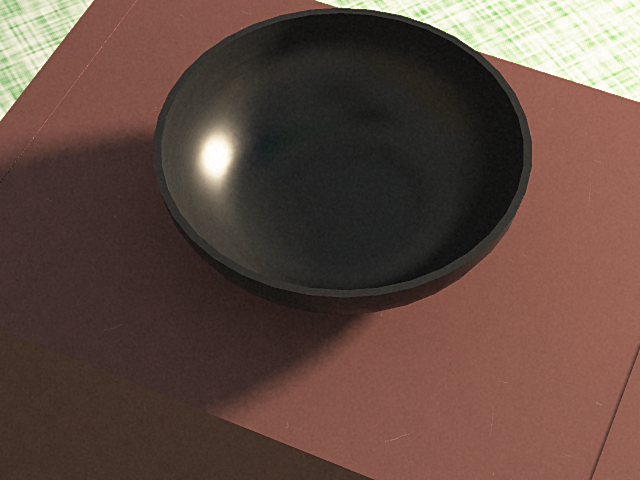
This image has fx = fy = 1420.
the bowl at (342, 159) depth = 56.1 centimeters
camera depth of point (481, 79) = 54.2 centimeters
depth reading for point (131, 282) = 53.1 centimeters
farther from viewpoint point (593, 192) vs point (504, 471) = point (593, 192)
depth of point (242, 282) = 48.6 centimeters
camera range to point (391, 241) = 53.7 centimeters
